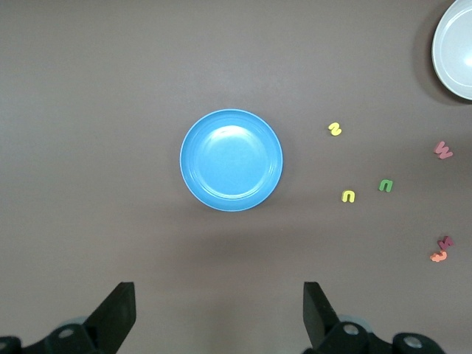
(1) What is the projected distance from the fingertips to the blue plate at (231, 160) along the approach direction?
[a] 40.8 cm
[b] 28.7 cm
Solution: [a]
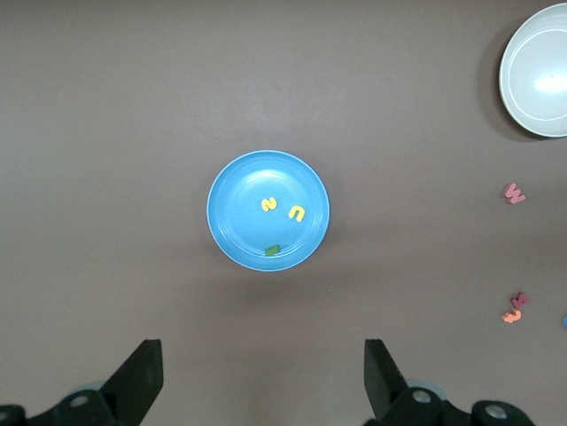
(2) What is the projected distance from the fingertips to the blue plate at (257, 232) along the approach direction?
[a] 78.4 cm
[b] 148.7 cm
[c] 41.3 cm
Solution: [c]
